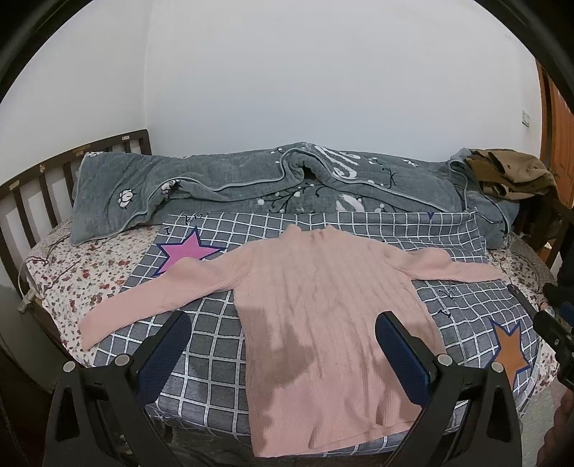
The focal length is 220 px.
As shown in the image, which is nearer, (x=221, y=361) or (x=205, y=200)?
(x=221, y=361)

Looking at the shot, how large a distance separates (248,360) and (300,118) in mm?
955

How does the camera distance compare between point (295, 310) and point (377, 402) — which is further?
point (295, 310)

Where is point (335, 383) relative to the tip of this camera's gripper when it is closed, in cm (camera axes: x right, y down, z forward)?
(7.2, 14.9, 12.9)

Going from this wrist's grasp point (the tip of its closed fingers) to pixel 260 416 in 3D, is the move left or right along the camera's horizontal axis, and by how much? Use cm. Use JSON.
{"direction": "left", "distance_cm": 3.0}

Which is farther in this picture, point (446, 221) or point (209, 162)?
point (209, 162)

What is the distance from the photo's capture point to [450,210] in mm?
574

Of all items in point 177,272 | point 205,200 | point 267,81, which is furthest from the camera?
point 267,81

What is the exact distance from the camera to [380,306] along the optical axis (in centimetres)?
35.8

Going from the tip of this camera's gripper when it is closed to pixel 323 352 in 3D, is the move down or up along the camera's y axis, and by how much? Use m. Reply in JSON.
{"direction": "down", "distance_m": 0.113}

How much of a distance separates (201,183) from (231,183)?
9.4cm

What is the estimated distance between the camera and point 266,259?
0.484 m

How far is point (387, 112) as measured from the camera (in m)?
0.779

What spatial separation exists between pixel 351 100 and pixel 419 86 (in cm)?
37.3

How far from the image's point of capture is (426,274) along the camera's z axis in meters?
0.427

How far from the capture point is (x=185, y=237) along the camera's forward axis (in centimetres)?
54.6

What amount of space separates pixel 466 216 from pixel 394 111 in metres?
0.577

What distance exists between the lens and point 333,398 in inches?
9.66

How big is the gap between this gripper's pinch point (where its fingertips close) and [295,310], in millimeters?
236

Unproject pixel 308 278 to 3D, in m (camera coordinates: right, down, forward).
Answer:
(0.049, 0.055, 0.429)

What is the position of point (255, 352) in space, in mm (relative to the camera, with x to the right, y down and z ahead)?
(-41, 149, 296)

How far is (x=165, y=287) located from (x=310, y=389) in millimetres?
318

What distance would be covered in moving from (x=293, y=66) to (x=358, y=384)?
3.653ft

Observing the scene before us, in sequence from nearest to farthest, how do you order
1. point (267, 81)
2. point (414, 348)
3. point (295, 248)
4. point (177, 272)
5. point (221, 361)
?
point (414, 348) → point (221, 361) → point (177, 272) → point (295, 248) → point (267, 81)

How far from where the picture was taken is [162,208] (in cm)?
62.3

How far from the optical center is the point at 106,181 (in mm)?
562

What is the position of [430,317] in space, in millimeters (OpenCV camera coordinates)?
(261, 119, 317)
